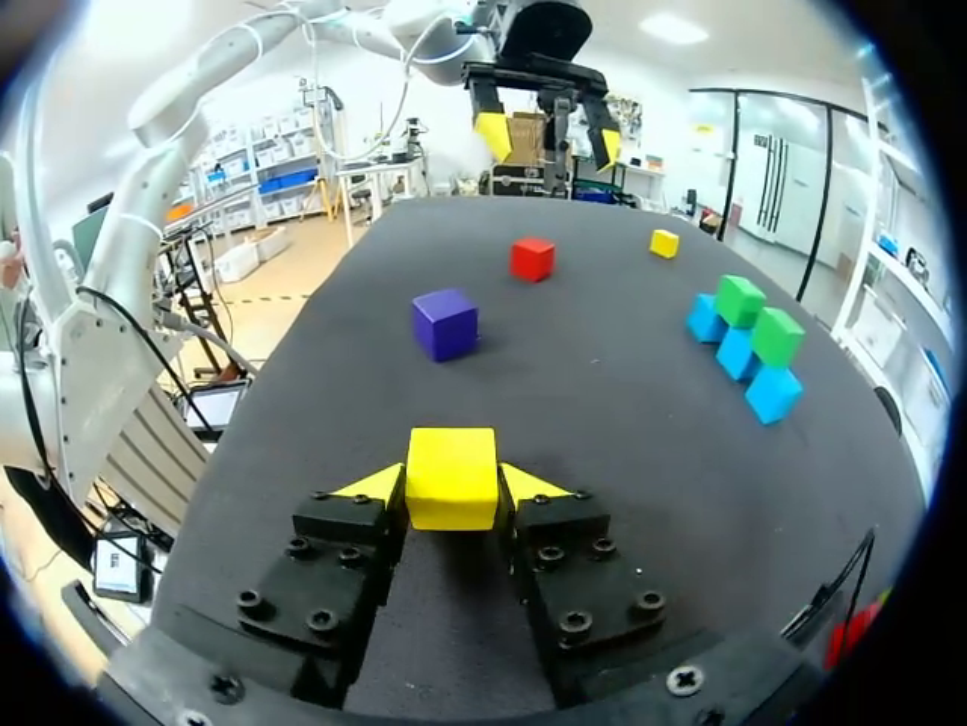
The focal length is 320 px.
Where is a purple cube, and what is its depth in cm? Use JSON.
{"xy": [444, 316], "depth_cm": 17.8}
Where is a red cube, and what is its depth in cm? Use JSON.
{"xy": [532, 256], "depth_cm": 26.9}
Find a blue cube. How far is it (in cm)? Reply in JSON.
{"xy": [706, 324], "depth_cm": 20.1}
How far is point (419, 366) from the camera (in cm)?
19.0
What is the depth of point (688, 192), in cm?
346.6
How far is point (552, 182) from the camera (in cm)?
218.5
